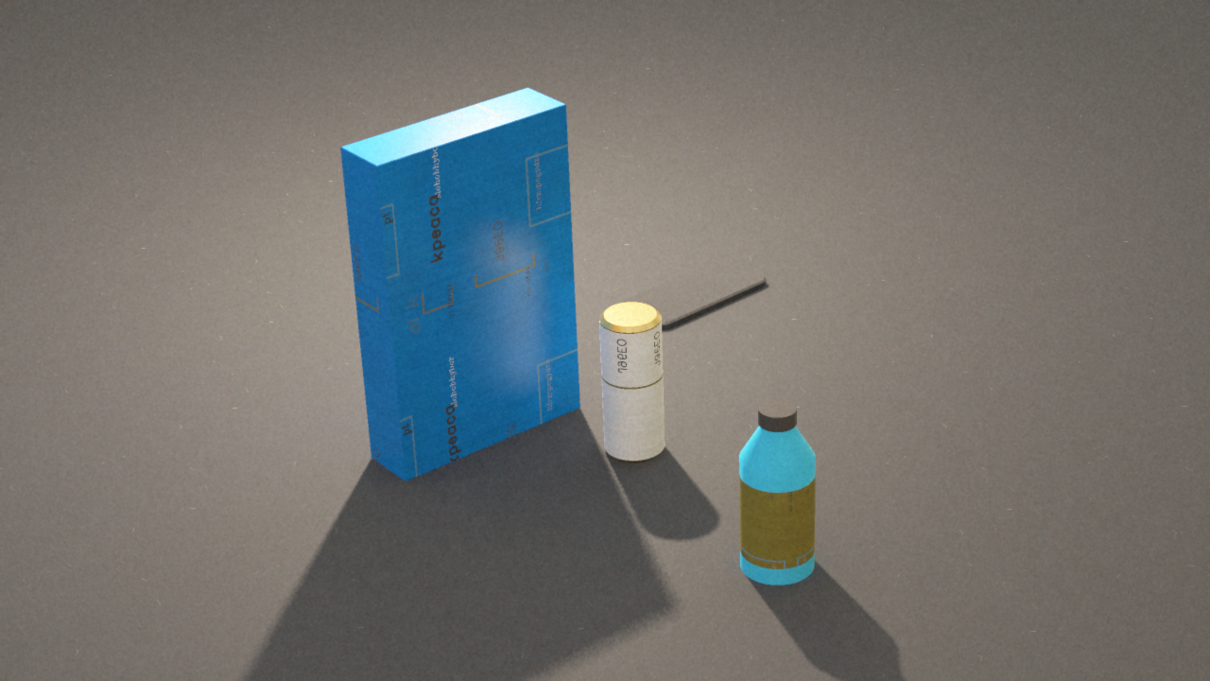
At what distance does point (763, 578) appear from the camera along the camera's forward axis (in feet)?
5.65

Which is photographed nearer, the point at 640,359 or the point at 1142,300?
the point at 640,359

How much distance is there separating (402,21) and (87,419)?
1079mm

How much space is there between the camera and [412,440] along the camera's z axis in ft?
6.13

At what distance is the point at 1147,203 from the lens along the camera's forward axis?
7.649 feet

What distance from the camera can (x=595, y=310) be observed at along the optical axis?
215.6 centimetres

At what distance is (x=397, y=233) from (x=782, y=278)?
1.803ft

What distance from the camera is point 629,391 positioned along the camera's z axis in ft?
6.09

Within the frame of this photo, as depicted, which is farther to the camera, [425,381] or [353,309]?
[353,309]

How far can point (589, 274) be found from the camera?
222.7cm

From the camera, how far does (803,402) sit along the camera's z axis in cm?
197.9

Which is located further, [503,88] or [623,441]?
[503,88]

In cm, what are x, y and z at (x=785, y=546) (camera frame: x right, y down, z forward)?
(14.1, 16.1, 170.6)

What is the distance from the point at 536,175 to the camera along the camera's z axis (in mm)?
1853

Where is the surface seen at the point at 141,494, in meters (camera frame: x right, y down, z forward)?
(-0.400, 0.132, 1.879)

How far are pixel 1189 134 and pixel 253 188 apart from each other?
106.7 cm

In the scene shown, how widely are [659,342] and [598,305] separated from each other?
320mm

